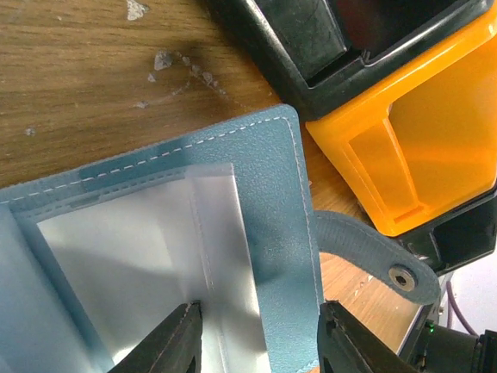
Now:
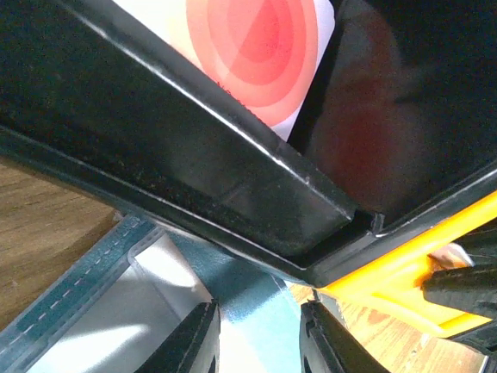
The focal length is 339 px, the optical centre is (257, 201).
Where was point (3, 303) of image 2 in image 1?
[68, 118]
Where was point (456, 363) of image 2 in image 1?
[394, 307]
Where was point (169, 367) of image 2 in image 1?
on the gripper
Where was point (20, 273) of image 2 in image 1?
[80, 98]
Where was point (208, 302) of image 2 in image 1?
on the gripper
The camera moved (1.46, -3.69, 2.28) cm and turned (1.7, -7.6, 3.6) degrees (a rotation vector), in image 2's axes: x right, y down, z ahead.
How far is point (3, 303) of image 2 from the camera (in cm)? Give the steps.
Match in image 1: (68, 118)
Lens distortion: small
With the camera's turn undone = (68, 118) rotated by (-1.7, 7.6, -3.6) degrees = (120, 143)
Parallax in y = 143 − 303 = -160 px
Pixels from centre = 143 − 201 = -58 px
Depth = (focal length × move down − pixels from centre × move ahead) ÷ parallax = (339 × (-3.69) − (-58) × 2.28) ÷ (-160) = (-1250.91 − (-132.24)) ÷ (-160) = -1118.67 ÷ (-160) = 7.0 cm
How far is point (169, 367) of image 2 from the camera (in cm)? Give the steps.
Match in image 1: it moves with the camera, so can't triangulate
Estimated depth ≈ 6.0 cm
